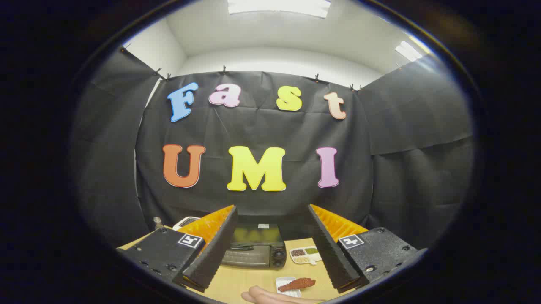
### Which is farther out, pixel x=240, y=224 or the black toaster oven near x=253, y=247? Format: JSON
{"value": "pixel x=240, y=224"}

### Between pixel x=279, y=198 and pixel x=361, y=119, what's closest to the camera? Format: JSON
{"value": "pixel x=279, y=198"}

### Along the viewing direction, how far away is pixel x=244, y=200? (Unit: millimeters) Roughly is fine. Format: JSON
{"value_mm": 714}

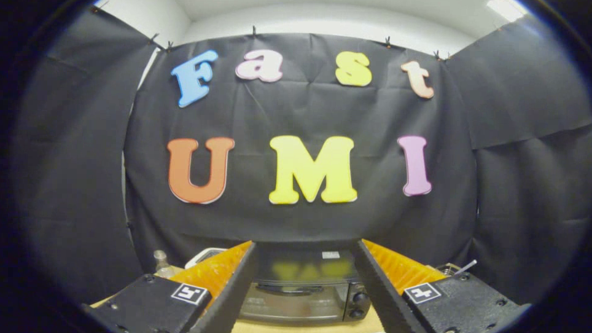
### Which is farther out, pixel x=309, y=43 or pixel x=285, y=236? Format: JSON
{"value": "pixel x=309, y=43"}

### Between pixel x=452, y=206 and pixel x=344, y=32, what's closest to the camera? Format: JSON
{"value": "pixel x=452, y=206"}

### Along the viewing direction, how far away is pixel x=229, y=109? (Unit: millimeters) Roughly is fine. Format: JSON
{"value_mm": 789}

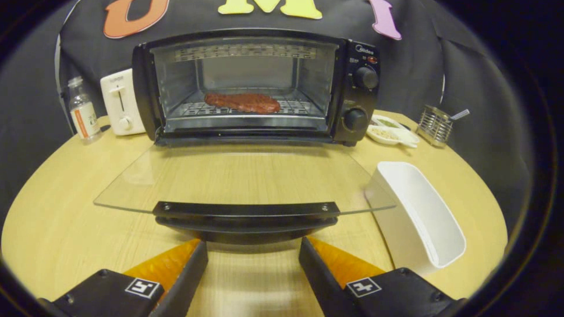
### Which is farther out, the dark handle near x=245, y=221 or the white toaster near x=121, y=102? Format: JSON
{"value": "white toaster"}

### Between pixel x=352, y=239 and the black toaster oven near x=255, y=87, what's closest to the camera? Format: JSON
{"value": "pixel x=352, y=239"}

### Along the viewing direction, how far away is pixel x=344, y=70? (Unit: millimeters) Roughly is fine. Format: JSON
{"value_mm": 215}

